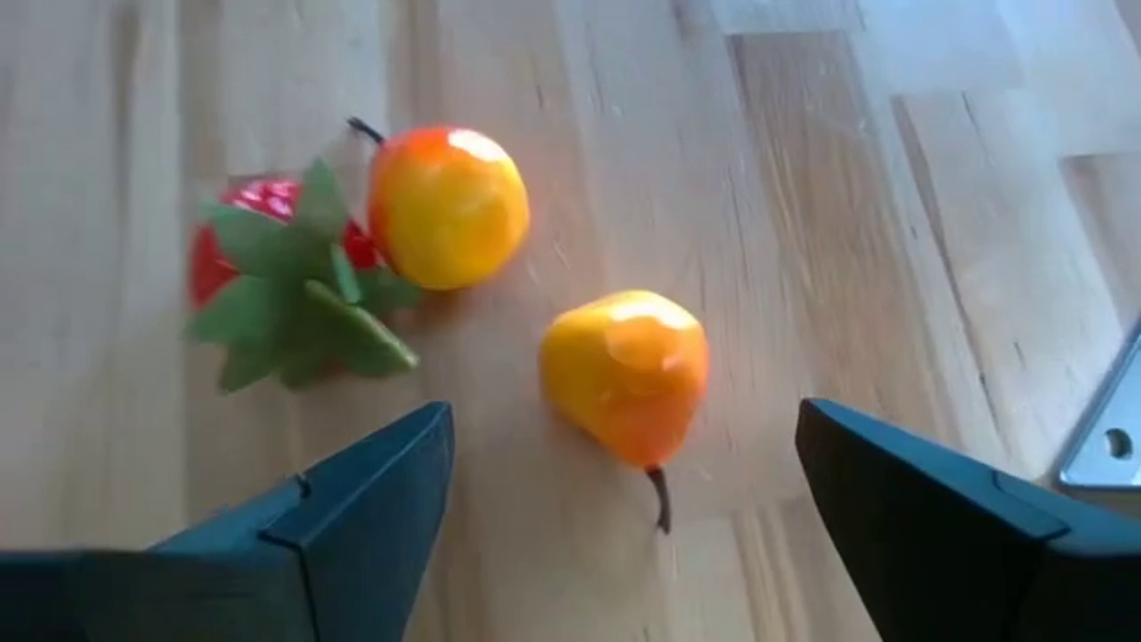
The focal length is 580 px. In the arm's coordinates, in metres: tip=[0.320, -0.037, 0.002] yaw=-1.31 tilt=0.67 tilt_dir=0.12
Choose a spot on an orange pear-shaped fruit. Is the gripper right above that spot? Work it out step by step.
Orange pear-shaped fruit: pixel (623, 373)
Where the gripper would land: (638, 421)
Gap right in the image ≈ -0.005 m
Gap up in the image ≈ 0.007 m
Image right, in the arm's axes = (cos(yaw), sin(yaw)) = (cos(-1.31), sin(-1.31)) = (0.258, -0.966)
Image up, in the arm's axes = (-sin(yaw), cos(yaw)) = (0.966, 0.258)
Move = gap right × image right + gap up × image up = -0.005 × (0.258, -0.966) + 0.007 × (0.966, 0.258) = (0.005, 0.007) m
Target = tip + move = (0.320, -0.037) + (0.005, 0.007) = (0.325, -0.030) m
Distance to move = √(0.005² + 0.007²) = 0.009 m
Lined up (within 0.02 m)? 0.009 < 0.02, so yes
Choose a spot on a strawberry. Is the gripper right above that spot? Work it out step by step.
Strawberry: pixel (268, 277)
Where the gripper would land: (638, 421)
Gap right in the image ≈ -0.066 m
Gap up in the image ≈ 0.022 m
Image right, in the arm's axes = (cos(yaw), sin(yaw)) = (cos(-1.31), sin(-1.31)) = (0.258, -0.966)
Image up, in the arm's axes = (-sin(yaw), cos(yaw)) = (0.966, 0.258)
Move = gap right × image right + gap up × image up = -0.066 × (0.258, -0.966) + 0.022 × (0.966, 0.258) = (0.004, 0.069) m
Target = tip + move = (0.320, -0.037) + (0.004, 0.069) = (0.324, 0.032) m
Distance to move = √(0.004² + 0.069²) = 0.069 m
Lined up (within 0.02 m)? 0.069 ≥ 0.02, so no
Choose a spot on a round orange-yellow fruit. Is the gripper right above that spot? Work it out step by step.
Round orange-yellow fruit: pixel (446, 204)
Where the gripper would land: (638, 421)
Gap right in the image ≈ -0.037 m
Gap up in the image ≈ 0.037 m
Image right, in the arm's axes = (cos(yaw), sin(yaw)) = (cos(-1.31), sin(-1.31)) = (0.258, -0.966)
Image up, in the arm's axes = (-sin(yaw), cos(yaw)) = (0.966, 0.258)
Move = gap right × image right + gap up × image up = -0.037 × (0.258, -0.966) + 0.037 × (0.966, 0.258) = (0.026, 0.045) m
Target = tip + move = (0.320, -0.037) + (0.026, 0.045) = (0.346, 0.008) m
Distance to move = √(0.026² + 0.045²) = 0.052 m
Lined up (within 0.02 m)? 0.052 ≥ 0.02, so no
